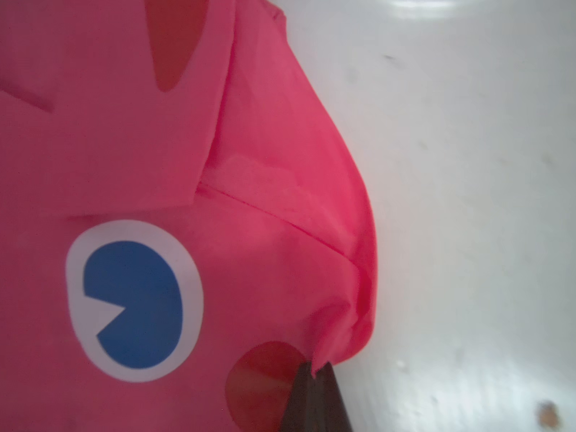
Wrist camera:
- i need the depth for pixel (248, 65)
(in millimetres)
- 98 millimeters.
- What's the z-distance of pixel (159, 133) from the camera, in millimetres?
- 102 millimeters.
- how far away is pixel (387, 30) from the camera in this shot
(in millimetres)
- 105 millimeters.
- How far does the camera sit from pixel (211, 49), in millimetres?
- 99 millimeters.
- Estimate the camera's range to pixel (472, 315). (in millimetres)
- 93 millimeters.
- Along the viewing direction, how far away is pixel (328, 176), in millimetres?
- 98 millimeters.
